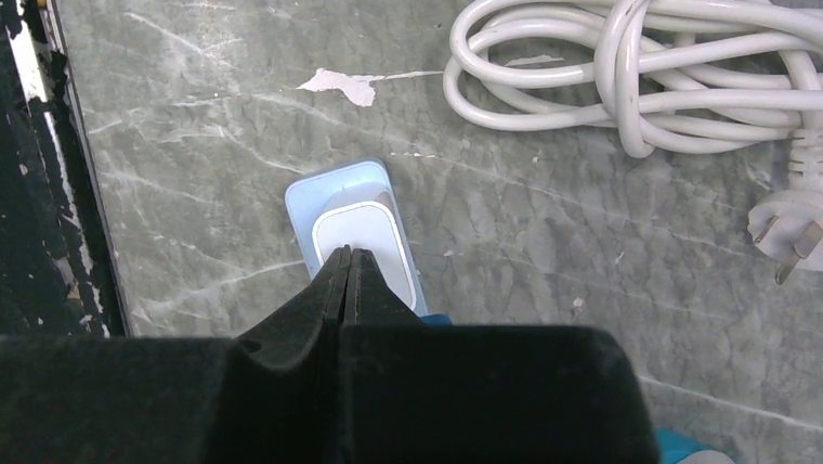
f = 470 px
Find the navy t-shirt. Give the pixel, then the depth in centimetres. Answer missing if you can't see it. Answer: missing
